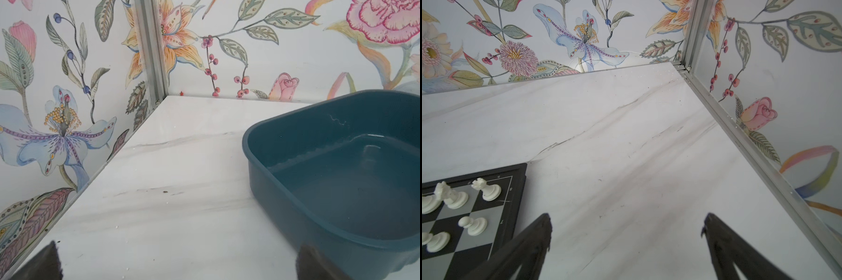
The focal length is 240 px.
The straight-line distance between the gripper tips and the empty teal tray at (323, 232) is 5 in.
